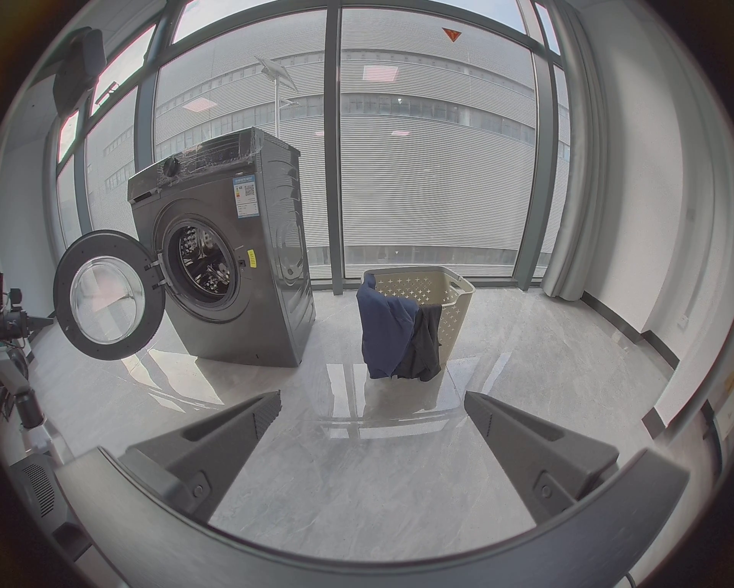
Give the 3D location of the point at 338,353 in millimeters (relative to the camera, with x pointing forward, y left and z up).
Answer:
(857, 129, -264)

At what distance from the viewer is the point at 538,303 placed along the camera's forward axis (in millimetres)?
1206

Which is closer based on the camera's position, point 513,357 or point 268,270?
point 268,270

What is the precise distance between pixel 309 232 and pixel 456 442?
1.322 meters

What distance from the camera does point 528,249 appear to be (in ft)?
4.179

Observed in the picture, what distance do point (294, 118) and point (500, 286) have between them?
1.891 m

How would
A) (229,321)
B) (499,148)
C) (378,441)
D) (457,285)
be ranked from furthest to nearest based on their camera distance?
(499,148) → (457,285) → (229,321) → (378,441)

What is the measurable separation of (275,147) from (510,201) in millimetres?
1532

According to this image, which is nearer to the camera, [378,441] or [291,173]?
[378,441]

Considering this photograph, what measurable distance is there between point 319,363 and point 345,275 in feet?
2.505

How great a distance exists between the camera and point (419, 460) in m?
0.458

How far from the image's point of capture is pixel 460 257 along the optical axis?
140.7 cm

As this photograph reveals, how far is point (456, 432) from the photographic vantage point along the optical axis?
52.3 cm

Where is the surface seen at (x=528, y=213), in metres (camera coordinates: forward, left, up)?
(1.214, -1.257, 0.627)

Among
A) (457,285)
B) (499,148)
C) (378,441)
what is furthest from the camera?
(499,148)

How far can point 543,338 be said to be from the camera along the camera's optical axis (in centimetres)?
87.4

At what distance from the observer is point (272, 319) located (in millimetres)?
632

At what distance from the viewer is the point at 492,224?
4.209ft

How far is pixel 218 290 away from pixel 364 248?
92.7 centimetres

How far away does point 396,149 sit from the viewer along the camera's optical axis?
1.039 metres

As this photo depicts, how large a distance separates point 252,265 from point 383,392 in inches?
24.22

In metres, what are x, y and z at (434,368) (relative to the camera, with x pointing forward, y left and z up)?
(0.613, -0.223, -0.246)

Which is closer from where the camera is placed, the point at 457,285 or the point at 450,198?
the point at 457,285
